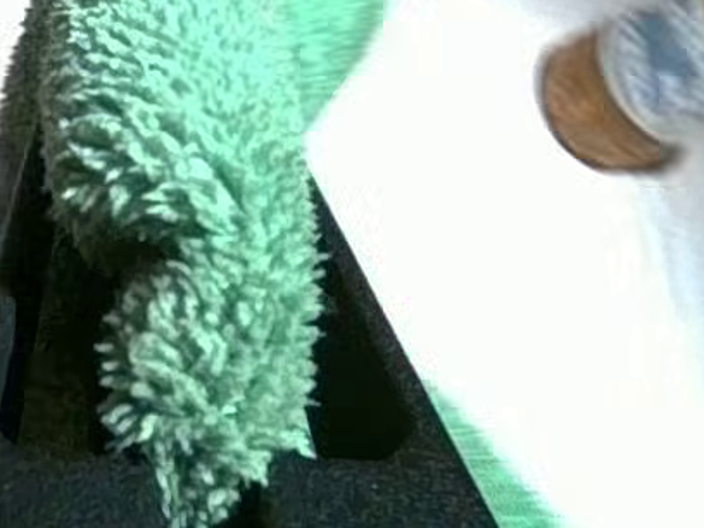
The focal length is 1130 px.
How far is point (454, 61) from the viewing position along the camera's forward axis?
53.3 cm

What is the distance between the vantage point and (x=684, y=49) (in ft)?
1.604

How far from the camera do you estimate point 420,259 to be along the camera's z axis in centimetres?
49.0

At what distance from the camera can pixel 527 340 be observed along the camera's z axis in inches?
20.34

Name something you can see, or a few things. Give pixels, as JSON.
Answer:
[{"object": "cloth", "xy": [182, 130]}]

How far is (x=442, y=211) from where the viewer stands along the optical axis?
50.5 centimetres

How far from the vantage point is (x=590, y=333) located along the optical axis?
0.541m
